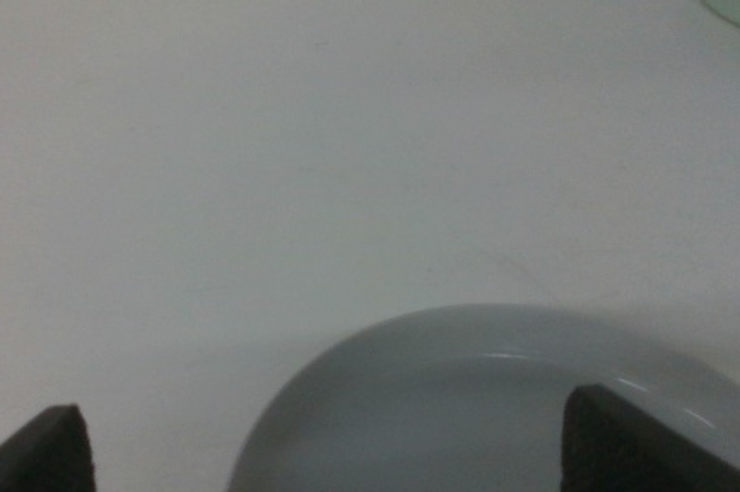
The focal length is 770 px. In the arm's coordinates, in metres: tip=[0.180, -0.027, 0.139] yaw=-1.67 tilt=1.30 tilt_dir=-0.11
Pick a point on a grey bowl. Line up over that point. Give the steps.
Grey bowl: pixel (513, 441)
Going straight down, the gripper lands: below the picture
Offset right in the picture ≈ 0.062 m
Offset up in the picture ≈ 0.085 m
Picture right, in the arm's axes = (cos(yaw), sin(yaw)) = (cos(-1.67), sin(-1.67)) = (-0.099, -0.995)
Picture up, in the arm's axes = (-sin(yaw), cos(yaw)) = (0.995, -0.099)
Move = offset right * picture right + offset up * picture up = 0.062 * (-0.099, -0.995) + 0.085 * (0.995, -0.099) = (0.078, -0.070) m
Target = tip + move = (0.180, -0.027) + (0.078, -0.070) = (0.258, -0.097) m
Length of the move = sqrt(0.078^2 + (-0.070)^2) = 0.105 m
Lined up before moving (within 0.02 m)? 0.105 >= 0.02, so no
